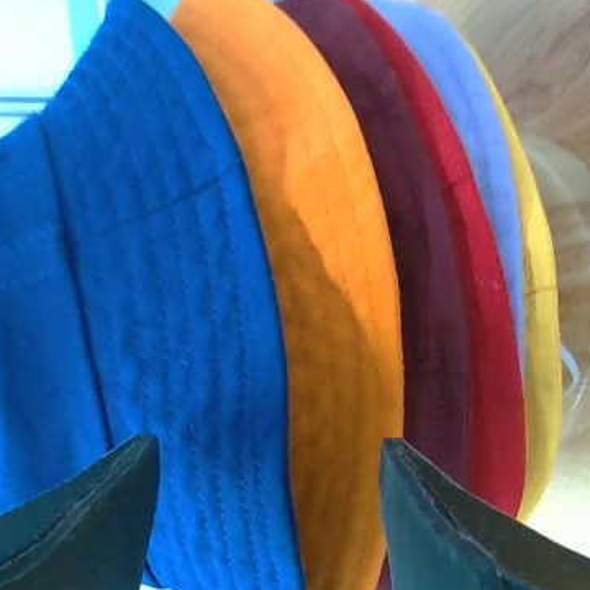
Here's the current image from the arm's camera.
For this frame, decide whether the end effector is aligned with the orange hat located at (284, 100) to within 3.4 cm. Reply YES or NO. NO
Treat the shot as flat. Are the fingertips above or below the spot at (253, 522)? The fingertips appear above the spot at (253, 522) in the shot.
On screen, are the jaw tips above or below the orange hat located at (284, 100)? The jaw tips appear below the orange hat located at (284, 100) in the camera image.
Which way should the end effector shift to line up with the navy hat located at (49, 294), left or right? Looks like left.
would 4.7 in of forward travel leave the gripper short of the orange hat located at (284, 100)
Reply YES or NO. NO
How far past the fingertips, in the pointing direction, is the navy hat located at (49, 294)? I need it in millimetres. 38 mm from the fingertips.
